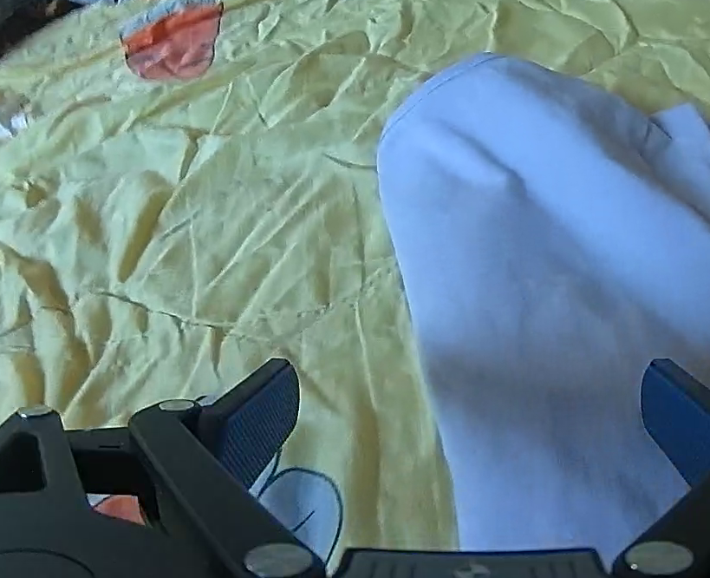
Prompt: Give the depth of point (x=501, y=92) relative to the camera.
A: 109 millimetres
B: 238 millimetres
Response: B

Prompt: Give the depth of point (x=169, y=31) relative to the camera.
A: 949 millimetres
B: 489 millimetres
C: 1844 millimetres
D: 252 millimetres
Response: B

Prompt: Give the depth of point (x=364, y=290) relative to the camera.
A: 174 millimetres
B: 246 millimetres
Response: B

